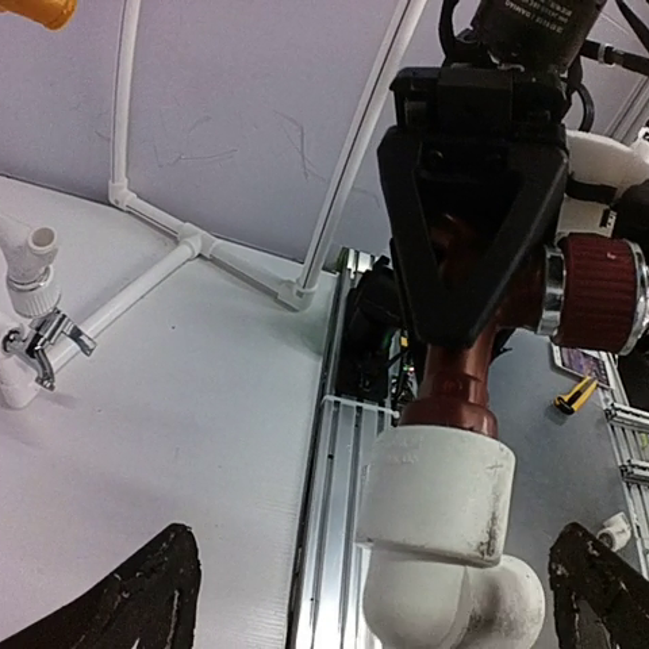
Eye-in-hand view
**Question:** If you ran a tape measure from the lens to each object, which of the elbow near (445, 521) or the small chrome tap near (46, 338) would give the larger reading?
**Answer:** The small chrome tap

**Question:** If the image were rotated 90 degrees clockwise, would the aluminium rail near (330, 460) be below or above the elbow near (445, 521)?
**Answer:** Above

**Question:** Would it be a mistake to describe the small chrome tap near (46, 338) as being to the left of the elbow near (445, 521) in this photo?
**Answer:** No

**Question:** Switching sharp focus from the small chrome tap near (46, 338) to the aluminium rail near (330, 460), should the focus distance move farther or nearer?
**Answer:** Farther

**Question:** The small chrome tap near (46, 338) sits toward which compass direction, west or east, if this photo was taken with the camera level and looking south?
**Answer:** East

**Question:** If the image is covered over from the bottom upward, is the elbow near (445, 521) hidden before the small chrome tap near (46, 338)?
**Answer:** Yes

